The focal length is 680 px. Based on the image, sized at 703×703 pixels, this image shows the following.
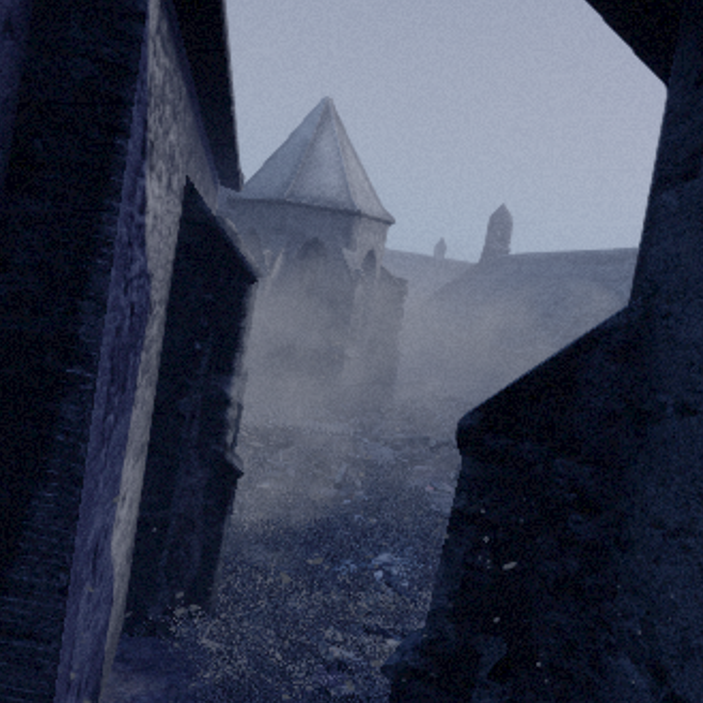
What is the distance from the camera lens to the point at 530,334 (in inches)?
1341

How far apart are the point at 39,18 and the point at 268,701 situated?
701cm

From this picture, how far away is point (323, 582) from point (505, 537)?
697 cm

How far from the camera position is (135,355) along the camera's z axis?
6201 mm

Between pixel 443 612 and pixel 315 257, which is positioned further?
pixel 315 257

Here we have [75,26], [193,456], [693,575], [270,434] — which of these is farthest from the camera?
[270,434]

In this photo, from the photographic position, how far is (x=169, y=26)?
5.30 m

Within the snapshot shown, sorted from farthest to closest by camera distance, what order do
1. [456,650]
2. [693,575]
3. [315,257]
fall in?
[315,257], [456,650], [693,575]

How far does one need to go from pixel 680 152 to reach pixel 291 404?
21814 millimetres

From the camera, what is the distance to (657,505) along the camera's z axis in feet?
13.5

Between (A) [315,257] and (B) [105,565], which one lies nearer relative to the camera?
(B) [105,565]

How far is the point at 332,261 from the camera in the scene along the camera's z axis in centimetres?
2571

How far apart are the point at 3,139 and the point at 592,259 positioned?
39.1 m

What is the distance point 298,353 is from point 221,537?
668 inches

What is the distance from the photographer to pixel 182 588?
8949 mm

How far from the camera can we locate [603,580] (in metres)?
4.57

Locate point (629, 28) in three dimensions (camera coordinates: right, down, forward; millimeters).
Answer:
(2171, -2533, 5305)

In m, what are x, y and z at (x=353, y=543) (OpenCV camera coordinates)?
(0.03, 3.58, 12.95)

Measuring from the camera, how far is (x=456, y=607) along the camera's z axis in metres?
4.85

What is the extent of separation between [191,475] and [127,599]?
1795mm

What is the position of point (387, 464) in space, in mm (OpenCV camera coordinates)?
(947, 2988, 18347)

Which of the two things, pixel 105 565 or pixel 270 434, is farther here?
pixel 270 434

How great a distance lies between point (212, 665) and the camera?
26.6 feet
